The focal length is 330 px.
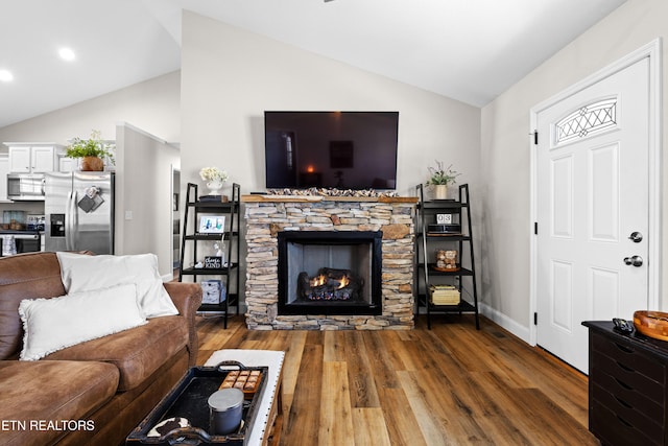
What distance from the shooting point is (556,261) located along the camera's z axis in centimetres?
265

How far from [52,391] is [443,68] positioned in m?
3.66

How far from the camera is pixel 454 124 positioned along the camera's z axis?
3.81 m

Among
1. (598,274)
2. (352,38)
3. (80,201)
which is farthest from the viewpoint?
(80,201)

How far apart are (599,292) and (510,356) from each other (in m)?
0.83

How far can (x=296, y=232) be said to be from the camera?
3.32 m

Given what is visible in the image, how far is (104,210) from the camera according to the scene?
4.23 m

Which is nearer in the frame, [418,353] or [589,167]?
[589,167]

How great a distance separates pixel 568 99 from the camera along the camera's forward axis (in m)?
2.50

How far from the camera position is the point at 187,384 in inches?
53.6

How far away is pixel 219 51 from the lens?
3.75m

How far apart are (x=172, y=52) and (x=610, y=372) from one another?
5889mm

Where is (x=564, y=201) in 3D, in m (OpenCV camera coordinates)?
(1.79, -0.17, 2.55)

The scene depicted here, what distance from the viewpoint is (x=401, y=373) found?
236 centimetres

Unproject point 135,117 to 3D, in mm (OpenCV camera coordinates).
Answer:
(-3255, -1726, 5363)

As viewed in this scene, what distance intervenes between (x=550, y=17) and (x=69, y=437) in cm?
344

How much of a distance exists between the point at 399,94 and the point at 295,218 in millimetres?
1890

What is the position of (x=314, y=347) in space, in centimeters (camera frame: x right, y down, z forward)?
(-17, 108, 286)

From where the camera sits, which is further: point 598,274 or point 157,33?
point 157,33

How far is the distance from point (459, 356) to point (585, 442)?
3.45 ft

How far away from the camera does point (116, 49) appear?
14.6 ft

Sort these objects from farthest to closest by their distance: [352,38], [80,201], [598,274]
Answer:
[80,201] → [352,38] → [598,274]

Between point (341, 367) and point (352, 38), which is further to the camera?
point (352, 38)
